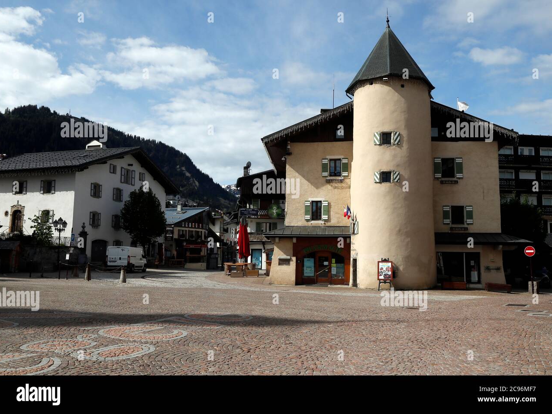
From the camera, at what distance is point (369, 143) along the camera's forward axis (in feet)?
94.4

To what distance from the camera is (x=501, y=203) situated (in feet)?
132

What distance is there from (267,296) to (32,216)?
34.0 meters

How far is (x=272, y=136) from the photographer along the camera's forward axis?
107ft

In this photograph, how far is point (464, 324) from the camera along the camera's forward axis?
1287 centimetres

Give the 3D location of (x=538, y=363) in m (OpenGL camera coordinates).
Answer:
(4.40, -2.61, -7.87)

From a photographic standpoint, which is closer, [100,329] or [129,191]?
[100,329]

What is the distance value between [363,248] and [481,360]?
20175 mm

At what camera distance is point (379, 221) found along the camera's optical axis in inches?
1087

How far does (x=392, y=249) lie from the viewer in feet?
89.7

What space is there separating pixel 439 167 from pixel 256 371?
27304mm

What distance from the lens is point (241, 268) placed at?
1483 inches

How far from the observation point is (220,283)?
29.9m

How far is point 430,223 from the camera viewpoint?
2867 cm

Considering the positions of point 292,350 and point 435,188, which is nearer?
point 292,350

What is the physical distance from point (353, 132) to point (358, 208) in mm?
4981

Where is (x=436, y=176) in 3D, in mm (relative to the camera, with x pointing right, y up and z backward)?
(10653, 2057, -31245)

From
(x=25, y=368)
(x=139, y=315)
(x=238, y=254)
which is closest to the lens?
(x=25, y=368)

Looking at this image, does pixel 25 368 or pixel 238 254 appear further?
pixel 238 254

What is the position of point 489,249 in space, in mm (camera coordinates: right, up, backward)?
(13336, -2671, -29415)

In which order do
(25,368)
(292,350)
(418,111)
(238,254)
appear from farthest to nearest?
(238,254) → (418,111) → (292,350) → (25,368)

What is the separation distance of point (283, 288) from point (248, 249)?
310 inches

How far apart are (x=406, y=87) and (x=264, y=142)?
33.2ft
